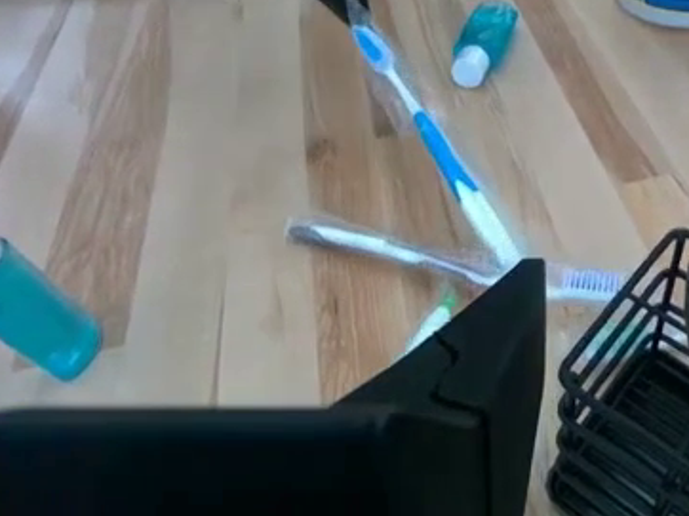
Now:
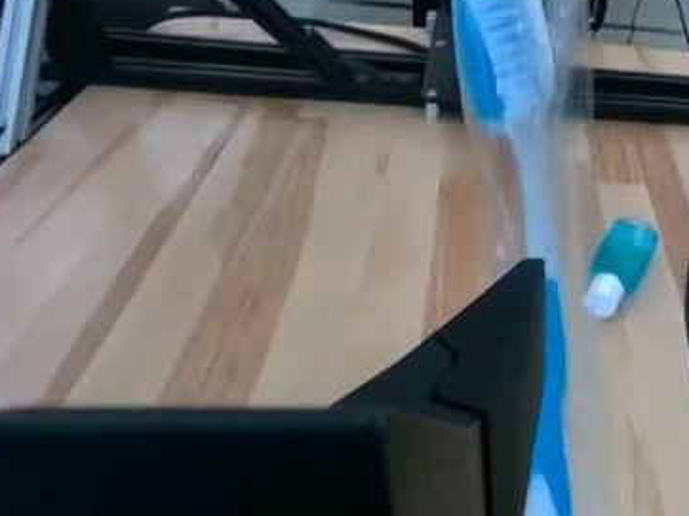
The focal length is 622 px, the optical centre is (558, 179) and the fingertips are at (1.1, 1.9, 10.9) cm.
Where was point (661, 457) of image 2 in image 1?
[545, 185]
